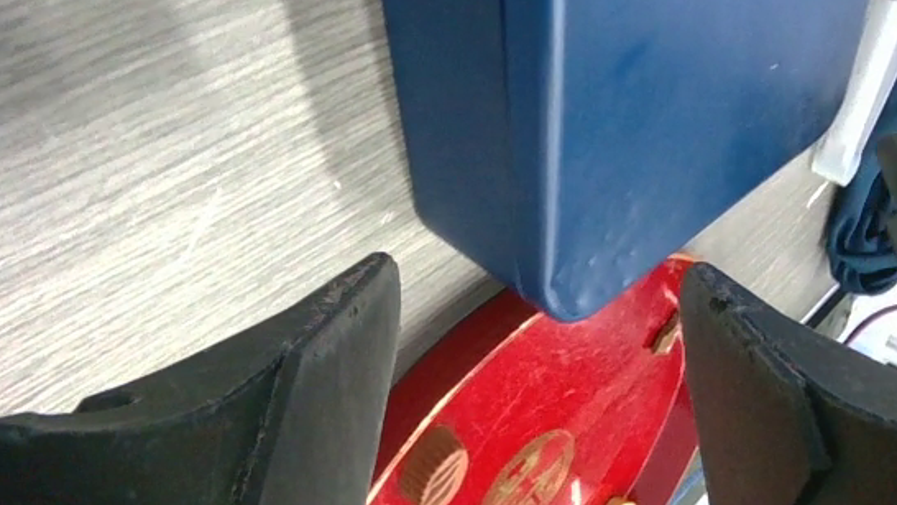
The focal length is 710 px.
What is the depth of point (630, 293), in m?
0.36
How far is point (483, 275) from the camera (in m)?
0.29
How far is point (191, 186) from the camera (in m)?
0.18
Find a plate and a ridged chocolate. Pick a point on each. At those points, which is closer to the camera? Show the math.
Plate: at (510, 397), depth ≈ 32.9 cm
Ridged chocolate: at (427, 481), depth ≈ 28.8 cm
Comparison: 28.8 < 32.9
Closer: ridged chocolate
